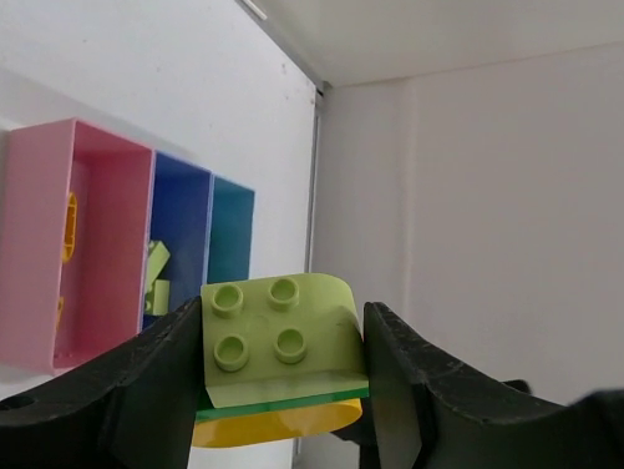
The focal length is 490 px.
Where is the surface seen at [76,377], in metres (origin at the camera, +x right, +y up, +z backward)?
(-0.043, -0.026, -0.087)

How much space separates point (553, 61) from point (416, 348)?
795mm

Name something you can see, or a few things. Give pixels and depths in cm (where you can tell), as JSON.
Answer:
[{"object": "light blue bin", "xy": [231, 230], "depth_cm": 51.8}, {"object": "orange brick", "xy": [69, 225]}, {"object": "pale green brick", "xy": [156, 267], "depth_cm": 43.2}, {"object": "blue-purple bin", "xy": [181, 241], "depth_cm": 44.9}]

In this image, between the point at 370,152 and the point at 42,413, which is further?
the point at 370,152

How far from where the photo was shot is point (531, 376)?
698 millimetres

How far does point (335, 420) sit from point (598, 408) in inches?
5.52

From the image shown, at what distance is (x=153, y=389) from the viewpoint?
0.320 feet

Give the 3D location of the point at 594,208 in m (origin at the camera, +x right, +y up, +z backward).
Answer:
(0.404, 0.036, -0.702)

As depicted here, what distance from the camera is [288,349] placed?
0.434ft

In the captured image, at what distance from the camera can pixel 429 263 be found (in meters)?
0.783

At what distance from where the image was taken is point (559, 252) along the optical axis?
2.332ft

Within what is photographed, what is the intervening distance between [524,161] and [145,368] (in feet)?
2.494

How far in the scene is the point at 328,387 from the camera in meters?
0.135

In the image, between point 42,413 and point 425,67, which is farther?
point 425,67

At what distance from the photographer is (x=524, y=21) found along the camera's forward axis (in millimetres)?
680

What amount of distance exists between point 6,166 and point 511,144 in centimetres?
67.8

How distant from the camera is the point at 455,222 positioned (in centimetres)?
77.8

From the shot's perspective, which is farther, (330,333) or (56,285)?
(56,285)
